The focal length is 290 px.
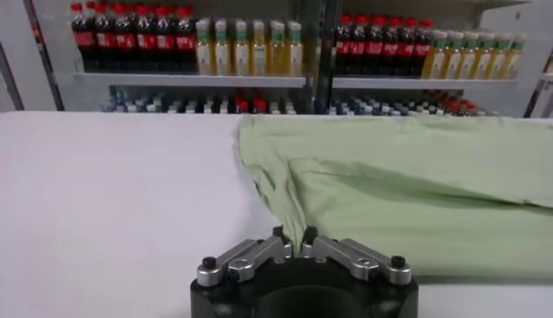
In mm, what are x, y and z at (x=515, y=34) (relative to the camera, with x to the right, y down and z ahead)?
(1055, -568, 1249)

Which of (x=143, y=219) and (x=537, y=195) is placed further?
(x=537, y=195)

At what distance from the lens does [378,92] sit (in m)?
1.459

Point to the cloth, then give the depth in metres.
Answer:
[389, 186], 0.326 metres

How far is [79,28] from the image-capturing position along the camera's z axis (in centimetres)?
102.5

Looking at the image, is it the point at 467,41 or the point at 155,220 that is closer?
the point at 155,220

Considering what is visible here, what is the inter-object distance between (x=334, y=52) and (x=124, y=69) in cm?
81.2

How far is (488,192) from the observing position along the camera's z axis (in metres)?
0.315

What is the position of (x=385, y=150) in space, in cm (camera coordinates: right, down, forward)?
(15.6, -1.8, 40.8)

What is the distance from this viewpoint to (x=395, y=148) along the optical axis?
1.369 feet

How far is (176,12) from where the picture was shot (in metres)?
1.063

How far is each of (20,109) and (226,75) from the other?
4.724 feet

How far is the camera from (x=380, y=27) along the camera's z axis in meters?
1.162

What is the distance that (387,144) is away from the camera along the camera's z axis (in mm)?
426

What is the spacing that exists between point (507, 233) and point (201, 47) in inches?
43.32

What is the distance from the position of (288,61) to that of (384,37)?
0.416 metres

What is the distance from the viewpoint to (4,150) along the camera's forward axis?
34.6 centimetres

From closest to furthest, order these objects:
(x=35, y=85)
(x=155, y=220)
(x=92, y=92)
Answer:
1. (x=155, y=220)
2. (x=92, y=92)
3. (x=35, y=85)
